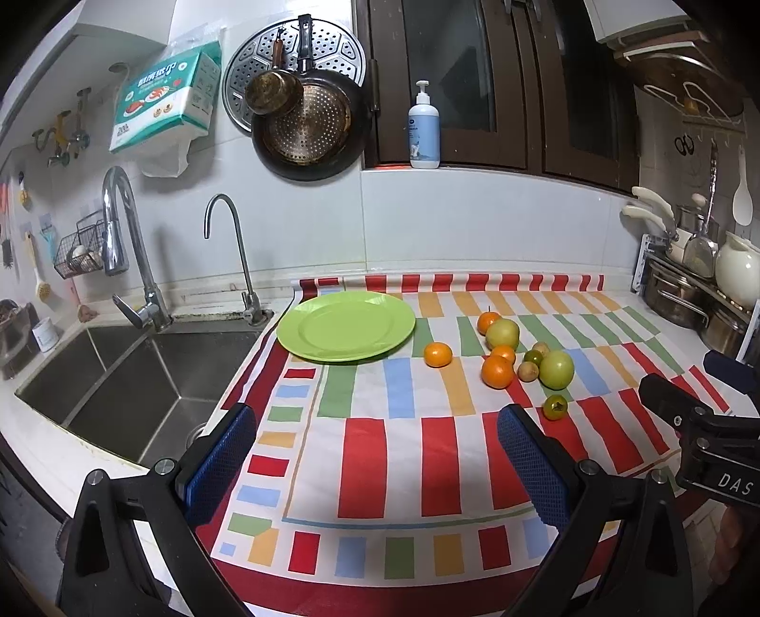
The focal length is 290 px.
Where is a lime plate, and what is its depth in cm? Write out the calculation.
Location: (344, 326)
Opposite edges: (277, 332), (415, 320)
Size in pixels = sqrt((415 - 277)^2 + (332 - 320)^2) = 139 px
Physical size: about 21.5 cm
Depth = focal length * physical size / size in pixels = 290 * 21.5 / 139 = 44.9 cm
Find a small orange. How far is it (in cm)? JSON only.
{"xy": [497, 373], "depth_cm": 31.5}
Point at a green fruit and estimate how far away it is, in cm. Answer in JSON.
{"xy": [558, 369], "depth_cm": 29.9}
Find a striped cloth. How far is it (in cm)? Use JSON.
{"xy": [378, 493], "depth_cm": 22.1}
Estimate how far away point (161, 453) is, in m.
0.47
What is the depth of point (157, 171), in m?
0.43
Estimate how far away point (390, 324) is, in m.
0.46
